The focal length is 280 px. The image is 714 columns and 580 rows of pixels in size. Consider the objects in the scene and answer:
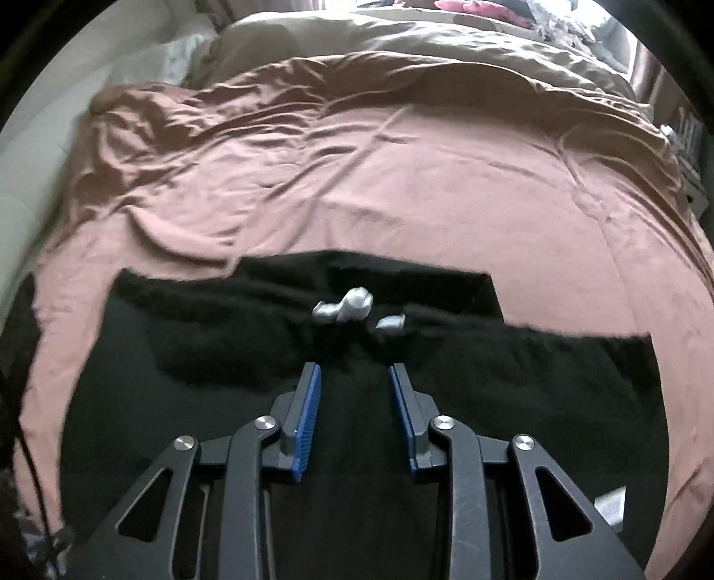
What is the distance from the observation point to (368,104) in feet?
1.327

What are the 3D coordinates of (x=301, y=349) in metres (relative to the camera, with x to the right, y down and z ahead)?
(-0.031, 0.029, 0.167)

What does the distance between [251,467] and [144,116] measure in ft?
2.512

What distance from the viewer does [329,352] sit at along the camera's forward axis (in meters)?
0.167

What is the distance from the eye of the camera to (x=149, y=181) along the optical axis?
0.411 metres

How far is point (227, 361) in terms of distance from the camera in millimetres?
165

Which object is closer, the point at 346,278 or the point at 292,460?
the point at 292,460

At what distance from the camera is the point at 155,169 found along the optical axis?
1.360ft

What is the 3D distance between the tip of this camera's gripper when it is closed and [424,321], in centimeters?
6.9

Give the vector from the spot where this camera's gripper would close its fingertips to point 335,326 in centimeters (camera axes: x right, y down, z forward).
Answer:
(-1.2, -2.1, 4.1)

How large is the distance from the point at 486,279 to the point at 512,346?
0.057 m

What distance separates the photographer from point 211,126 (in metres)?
0.459

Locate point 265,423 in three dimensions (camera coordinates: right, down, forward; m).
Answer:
(-0.026, 0.036, 0.077)

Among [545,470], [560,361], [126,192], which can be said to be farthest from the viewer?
[126,192]

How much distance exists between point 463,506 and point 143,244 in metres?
0.435

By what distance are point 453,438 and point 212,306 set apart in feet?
0.552

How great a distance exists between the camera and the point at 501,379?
154mm

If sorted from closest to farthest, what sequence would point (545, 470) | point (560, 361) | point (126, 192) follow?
1. point (545, 470)
2. point (560, 361)
3. point (126, 192)

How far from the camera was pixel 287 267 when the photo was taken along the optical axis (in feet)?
0.633

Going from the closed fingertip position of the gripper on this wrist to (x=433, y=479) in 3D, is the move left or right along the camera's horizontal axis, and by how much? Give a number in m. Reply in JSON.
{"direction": "right", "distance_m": 0.022}

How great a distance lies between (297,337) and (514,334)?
0.141 m

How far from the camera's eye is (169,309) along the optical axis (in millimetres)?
187

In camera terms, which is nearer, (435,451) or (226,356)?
(435,451)

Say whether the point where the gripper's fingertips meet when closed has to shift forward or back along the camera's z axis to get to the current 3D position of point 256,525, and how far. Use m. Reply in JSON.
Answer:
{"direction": "back", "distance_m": 0.087}

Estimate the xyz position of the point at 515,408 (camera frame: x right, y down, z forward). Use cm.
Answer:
(9.7, 6.4, 14.2)

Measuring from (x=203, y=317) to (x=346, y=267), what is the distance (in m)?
0.106
